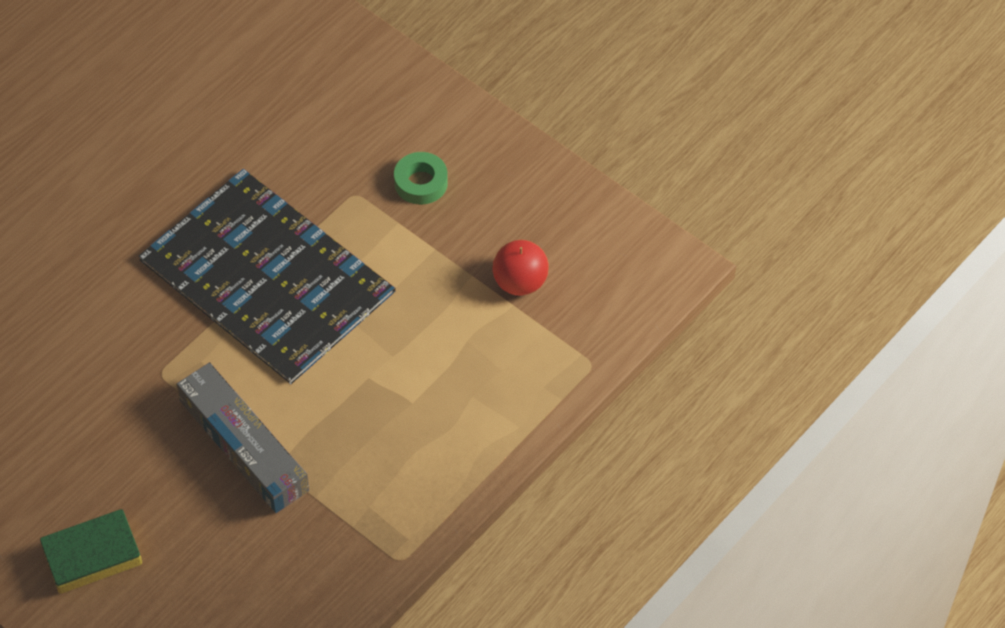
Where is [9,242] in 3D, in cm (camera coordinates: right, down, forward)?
(-55.4, -8.0, 283.2)

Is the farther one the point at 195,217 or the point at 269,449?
the point at 195,217

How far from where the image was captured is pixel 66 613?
2585 mm

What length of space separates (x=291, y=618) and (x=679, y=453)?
1181 mm

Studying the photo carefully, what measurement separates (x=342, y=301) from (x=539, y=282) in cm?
21.9

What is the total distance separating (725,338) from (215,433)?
1.273m

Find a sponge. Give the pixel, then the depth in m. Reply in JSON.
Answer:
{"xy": [90, 551], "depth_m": 2.597}

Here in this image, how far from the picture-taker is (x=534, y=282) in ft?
9.069

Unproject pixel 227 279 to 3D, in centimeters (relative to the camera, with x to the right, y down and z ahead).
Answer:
(-30.6, -3.9, 279.7)

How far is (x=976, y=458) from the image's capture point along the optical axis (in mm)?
2593

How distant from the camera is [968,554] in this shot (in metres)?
2.908

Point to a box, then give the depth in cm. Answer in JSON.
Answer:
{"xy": [243, 437], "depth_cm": 265.4}

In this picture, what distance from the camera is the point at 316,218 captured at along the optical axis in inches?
112.35

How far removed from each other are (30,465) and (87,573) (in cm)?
16.1

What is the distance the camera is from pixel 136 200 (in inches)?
112.80

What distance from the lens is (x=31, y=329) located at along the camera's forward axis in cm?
277.1

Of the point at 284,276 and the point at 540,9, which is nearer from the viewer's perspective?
the point at 284,276

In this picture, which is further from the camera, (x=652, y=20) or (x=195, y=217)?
(x=652, y=20)

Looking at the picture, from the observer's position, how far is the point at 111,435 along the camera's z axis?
269.9cm
